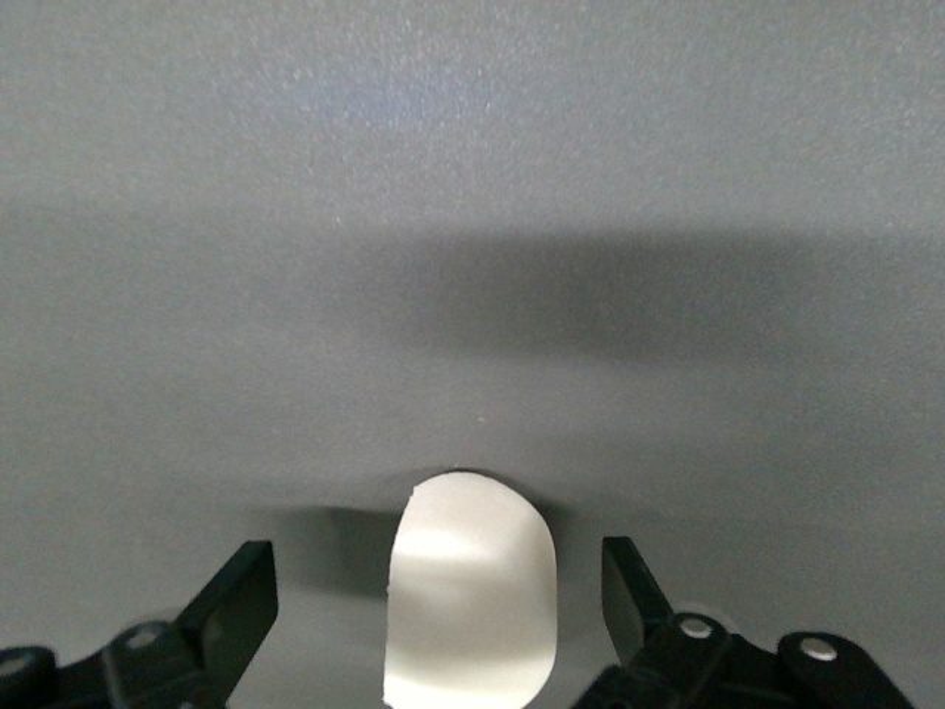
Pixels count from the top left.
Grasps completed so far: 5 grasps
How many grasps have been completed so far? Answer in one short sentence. So far, 5 grasps have been completed.
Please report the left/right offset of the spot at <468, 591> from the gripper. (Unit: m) 0.008 metres right
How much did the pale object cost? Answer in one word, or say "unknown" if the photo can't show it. Unknown
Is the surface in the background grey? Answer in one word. Yes
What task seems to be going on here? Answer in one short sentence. The gripper seems to be about to pick up a pale, rounded object.
